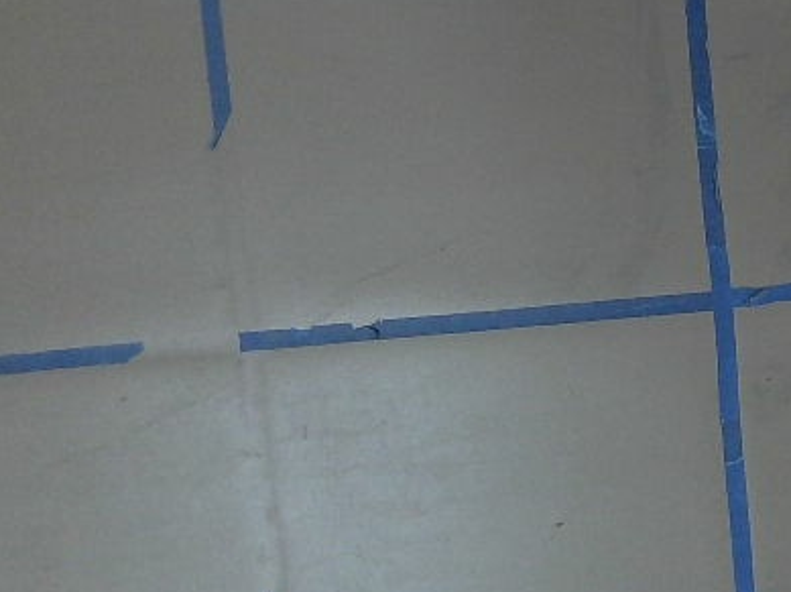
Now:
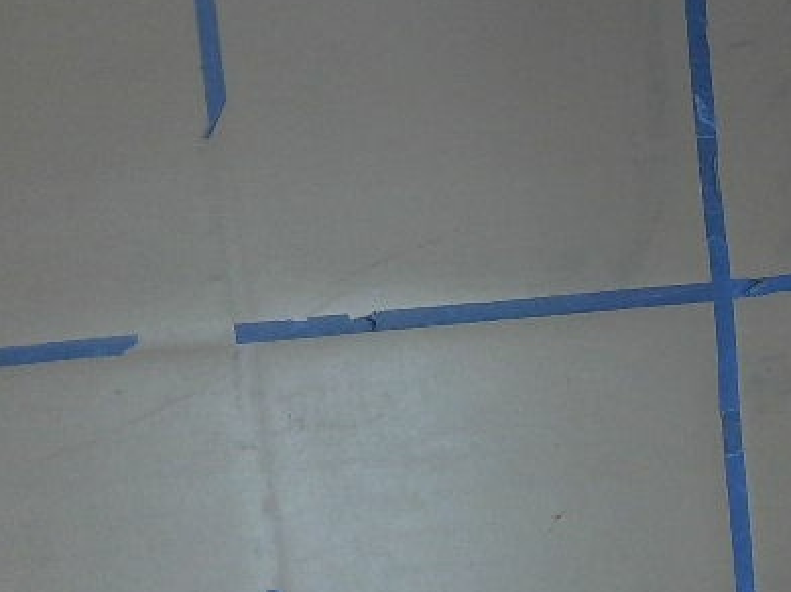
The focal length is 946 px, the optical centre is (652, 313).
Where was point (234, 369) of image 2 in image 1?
[238, 377]
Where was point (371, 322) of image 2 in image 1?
[374, 330]
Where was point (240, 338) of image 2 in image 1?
[244, 347]
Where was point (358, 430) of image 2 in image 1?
[361, 438]
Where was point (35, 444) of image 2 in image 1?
[40, 451]
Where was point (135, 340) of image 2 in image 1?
[139, 348]
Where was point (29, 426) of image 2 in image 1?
[34, 433]
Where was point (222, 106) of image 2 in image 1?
[228, 117]
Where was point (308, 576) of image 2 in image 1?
[310, 583]
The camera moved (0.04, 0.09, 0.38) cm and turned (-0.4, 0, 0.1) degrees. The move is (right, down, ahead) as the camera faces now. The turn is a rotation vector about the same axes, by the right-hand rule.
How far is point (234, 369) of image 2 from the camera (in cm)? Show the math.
Same point in image 1: (238, 377)
Lens distortion: small
Corrected for the turn = (238, 377) rotated by (0.4, 0, -0.1) degrees = (238, 371)
Shift in x = 238 - 234 = 4 px, too small to triangulate
Estimated depth ≈ 48.7 cm
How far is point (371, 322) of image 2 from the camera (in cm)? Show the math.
Same point in image 1: (374, 330)
Lens distortion: small
Corrected for the turn = (374, 330) rotated by (0.4, 0, -0.1) degrees = (374, 324)
Shift in x = 374 - 371 = 3 px, too small to triangulate
Estimated depth ≈ 48.3 cm
